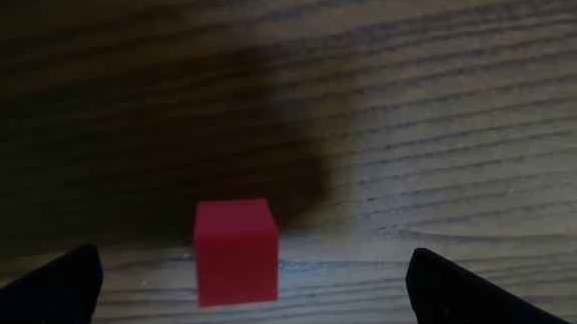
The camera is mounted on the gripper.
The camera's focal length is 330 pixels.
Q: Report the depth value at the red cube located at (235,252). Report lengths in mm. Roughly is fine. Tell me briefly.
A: The red cube located at (235,252) appears at a camera distance of 101mm.
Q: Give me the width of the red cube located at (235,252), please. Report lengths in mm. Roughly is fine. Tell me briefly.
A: The span of the red cube located at (235,252) from edge to edge is 26mm.
